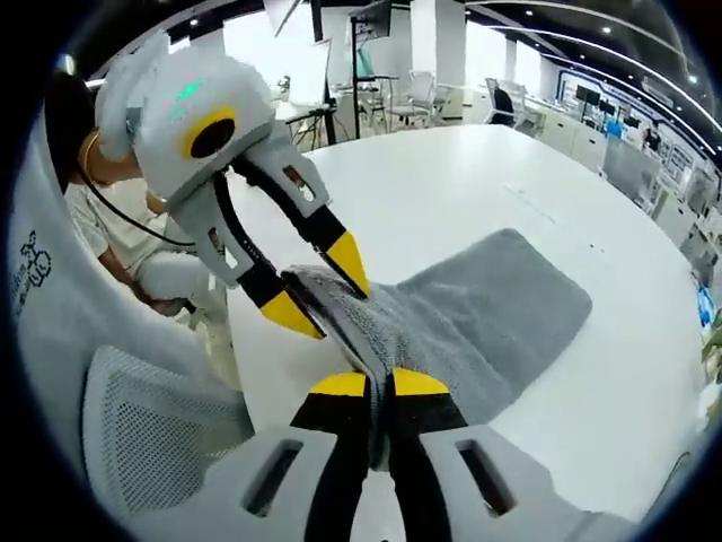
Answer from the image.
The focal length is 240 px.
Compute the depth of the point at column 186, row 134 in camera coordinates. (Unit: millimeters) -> I'd estimate 61 mm.
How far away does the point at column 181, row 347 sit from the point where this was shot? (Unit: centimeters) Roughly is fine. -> Its depth is about 19 cm.
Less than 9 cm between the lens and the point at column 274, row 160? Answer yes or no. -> No.
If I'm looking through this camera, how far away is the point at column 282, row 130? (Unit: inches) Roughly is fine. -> Close to 5 in.
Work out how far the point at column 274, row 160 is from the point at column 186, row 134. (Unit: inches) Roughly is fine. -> Looks like 3 in.
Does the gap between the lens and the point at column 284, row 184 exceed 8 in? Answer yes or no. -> No.
